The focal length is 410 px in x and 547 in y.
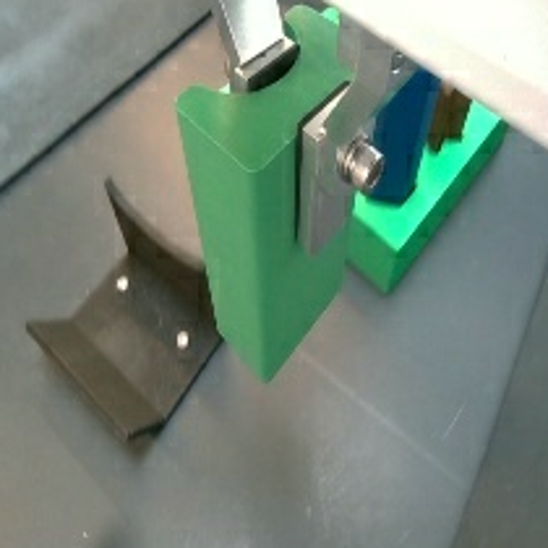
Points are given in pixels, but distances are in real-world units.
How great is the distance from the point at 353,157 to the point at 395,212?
24.8cm

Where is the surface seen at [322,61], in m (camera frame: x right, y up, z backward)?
(0.016, 0.054, -0.138)

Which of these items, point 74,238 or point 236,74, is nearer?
point 236,74

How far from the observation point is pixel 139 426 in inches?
11.44

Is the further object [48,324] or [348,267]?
[348,267]

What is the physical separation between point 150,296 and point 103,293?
0.044 m

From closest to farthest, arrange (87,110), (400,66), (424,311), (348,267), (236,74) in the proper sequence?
(400,66), (236,74), (424,311), (348,267), (87,110)

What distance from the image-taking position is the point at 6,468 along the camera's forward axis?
1.007ft

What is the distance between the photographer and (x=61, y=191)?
1.443 ft

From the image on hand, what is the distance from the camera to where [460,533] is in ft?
0.885

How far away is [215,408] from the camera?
12.78 inches

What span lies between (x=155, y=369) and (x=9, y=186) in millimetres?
261

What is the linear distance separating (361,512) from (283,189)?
224 mm

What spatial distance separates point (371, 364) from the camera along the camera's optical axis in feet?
1.114

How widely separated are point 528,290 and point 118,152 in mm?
437

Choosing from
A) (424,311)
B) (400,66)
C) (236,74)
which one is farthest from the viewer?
(424,311)

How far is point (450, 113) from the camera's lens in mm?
366

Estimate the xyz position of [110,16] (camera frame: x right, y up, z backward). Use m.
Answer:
(-0.207, 0.245, -0.515)

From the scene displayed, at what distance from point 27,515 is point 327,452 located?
0.729 feet

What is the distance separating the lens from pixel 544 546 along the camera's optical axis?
231 mm

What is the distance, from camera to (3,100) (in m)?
0.445

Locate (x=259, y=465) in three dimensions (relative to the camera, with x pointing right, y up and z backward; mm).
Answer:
(-11, -108, -304)

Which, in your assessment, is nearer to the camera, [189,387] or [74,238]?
[189,387]
